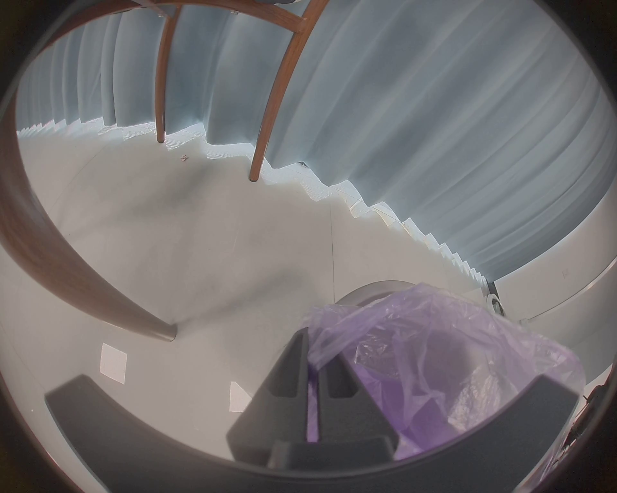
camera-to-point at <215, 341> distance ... 232 millimetres
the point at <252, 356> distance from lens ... 247 millimetres
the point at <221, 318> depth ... 256 millimetres
